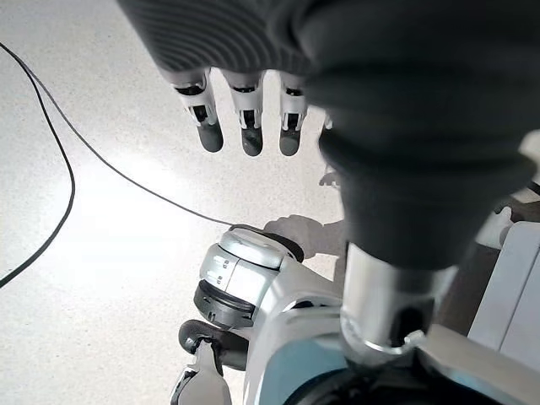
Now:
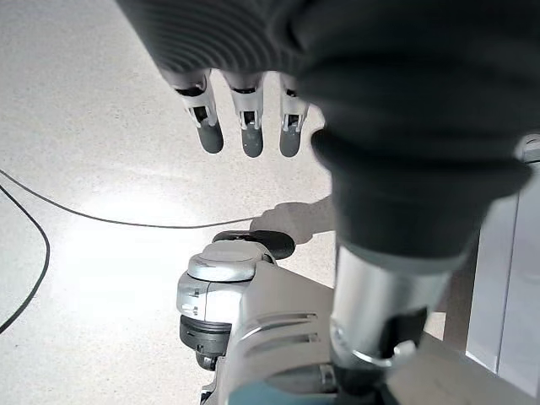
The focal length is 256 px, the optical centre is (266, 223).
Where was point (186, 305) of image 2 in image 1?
[212, 272]
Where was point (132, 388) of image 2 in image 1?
[106, 347]
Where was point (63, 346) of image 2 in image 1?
[56, 285]
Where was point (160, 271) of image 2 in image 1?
[171, 242]
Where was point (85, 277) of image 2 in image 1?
[100, 226]
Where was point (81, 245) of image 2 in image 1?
[106, 195]
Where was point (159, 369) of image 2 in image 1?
[138, 336]
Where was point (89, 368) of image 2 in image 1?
[72, 314]
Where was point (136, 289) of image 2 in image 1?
[143, 252]
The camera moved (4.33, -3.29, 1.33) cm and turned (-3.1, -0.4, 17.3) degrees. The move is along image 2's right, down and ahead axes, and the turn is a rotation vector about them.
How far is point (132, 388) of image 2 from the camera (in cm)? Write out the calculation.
In image 1: (106, 347)
Lens distortion: small
Corrected for the turn = (106, 347) rotated by (3.1, 0.4, -17.3) degrees = (154, 370)
Shift in x = 154 - 132 = 22 px
Pixels from centre = 154 - 266 = -112 px
Depth = (focal length * move right - pixels from centre * move ahead) / shift = (256 * 4.33 - (-112) * 1.33) / 22 = (1108.48 - (-148.96)) / 22 = 1257.44 / 22 = 57.2 cm
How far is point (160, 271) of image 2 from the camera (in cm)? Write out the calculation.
In image 1: (171, 242)
Lens distortion: small
Corrected for the turn = (171, 242) rotated by (3.1, 0.4, -17.3) degrees = (181, 255)
Shift in x = 181 - 160 = 21 px
Pixels from centre = 181 - 266 = -85 px
Depth = (focal length * move right - pixels from centre * move ahead) / shift = (256 * 4.33 - (-85) * 1.33) / 21 = (1108.48 - (-113.05)) / 21 = 1221.53 / 21 = 58.2 cm
